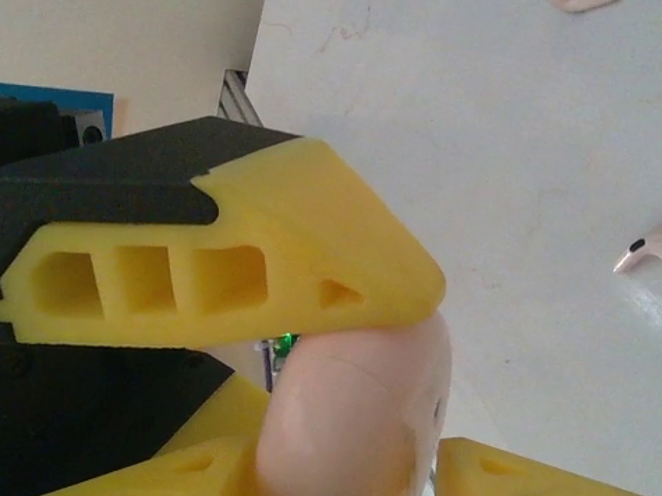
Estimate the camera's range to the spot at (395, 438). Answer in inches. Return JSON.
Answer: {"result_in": 2.9}
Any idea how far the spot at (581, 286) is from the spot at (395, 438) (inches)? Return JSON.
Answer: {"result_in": 7.5}
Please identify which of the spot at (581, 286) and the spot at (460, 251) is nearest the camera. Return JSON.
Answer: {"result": "spot at (581, 286)"}
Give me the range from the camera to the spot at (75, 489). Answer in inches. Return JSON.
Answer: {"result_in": 2.7}
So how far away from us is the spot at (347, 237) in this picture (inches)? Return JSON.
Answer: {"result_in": 3.1}
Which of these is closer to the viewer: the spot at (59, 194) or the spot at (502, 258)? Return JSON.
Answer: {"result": "spot at (59, 194)"}
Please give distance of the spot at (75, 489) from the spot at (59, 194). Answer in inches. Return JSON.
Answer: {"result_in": 1.5}
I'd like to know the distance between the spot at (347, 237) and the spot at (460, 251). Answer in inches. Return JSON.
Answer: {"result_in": 9.4}
